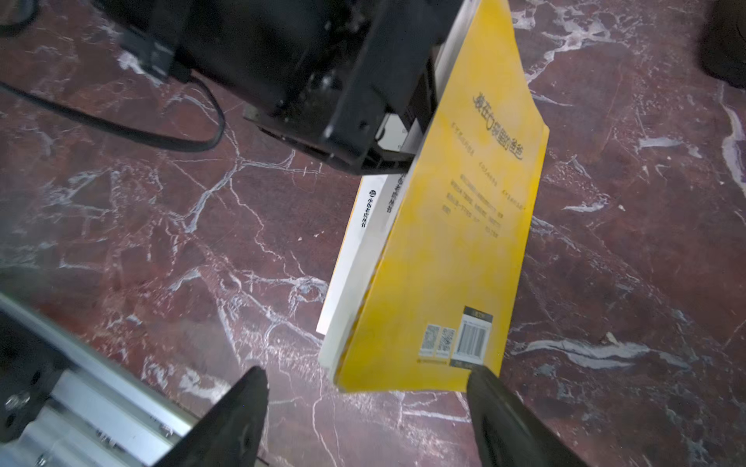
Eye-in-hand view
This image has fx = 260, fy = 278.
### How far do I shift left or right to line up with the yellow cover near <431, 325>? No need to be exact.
Right 0.04 metres

